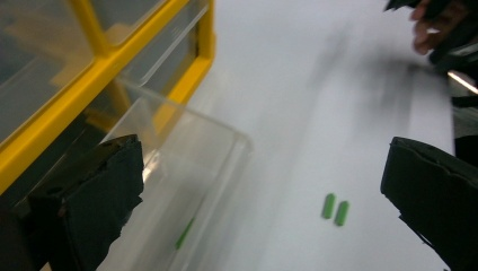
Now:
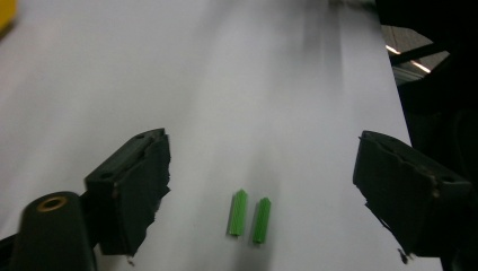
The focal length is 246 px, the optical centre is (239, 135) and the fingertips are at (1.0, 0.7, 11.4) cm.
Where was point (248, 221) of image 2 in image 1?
[334, 212]
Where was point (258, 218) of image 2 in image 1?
[341, 211]
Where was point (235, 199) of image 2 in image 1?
[327, 197]
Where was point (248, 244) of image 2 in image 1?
[334, 225]
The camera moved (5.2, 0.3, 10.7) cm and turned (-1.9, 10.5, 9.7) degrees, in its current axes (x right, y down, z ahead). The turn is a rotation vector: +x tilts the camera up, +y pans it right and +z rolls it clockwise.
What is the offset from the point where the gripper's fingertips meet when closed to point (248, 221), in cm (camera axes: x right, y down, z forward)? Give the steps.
Same point in image 1: (334, 212)
Lens distortion: small
Without the rotation = (334, 212) rotated by (1.9, -10.5, -9.7) degrees = (295, 187)
Shift in x = 295 - 248 = 47 px
Pixels from centre = 295 - 239 = 56 px
Depth = (focal length * move right - pixels from centre * move ahead) / shift = (246 * 5.2 - 56 * 10.7) / 47 = (1279.2 - 599.2) / 47 = 680 / 47 = 14.5 cm
Right of the camera = (x - centre x) * depth / focal length = (248 - 239) * 14.5 / 246 = 0.5 cm
Down from the camera = (y - centre y) * depth / focal length = (221 - 135) * 14.5 / 246 = 5.1 cm
Offset = (right, down, depth) - fingertips = (0.5, 5.1, 14.5) - (1.0, 0.7, 11.4) = (-0.5, 4.4, 3.1) cm
If I closed now, would that point be between the fingertips? no
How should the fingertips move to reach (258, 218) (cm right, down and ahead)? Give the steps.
Same point in image 1: (341, 211)
Lens distortion: small
Without the rotation = (341, 211) rotated by (1.9, -10.5, -9.7) degrees = (301, 185)
Shift in x = 301 - 258 = 43 px
Pixels from centre = 301 - 239 = 62 px
Depth = (focal length * move right - pixels from centre * move ahead) / shift = (246 * 5.2 - 62 * 10.7) / 43 = (1279.2 - 663.4) / 43 = 615.8 / 43 = 14.3 cm
Right of the camera = (x - centre x) * depth / focal length = (258 - 239) * 14.3 / 246 = 1.1 cm
Down from the camera = (y - centre y) * depth / focal length = (218 - 135) * 14.3 / 246 = 4.8 cm
Offset = (right, down, depth) - fingertips = (1.1, 4.8, 14.3) - (1.0, 0.7, 11.4) = (0.1, 4.1, 2.9) cm
If I closed now, would that point be between the fingertips? no
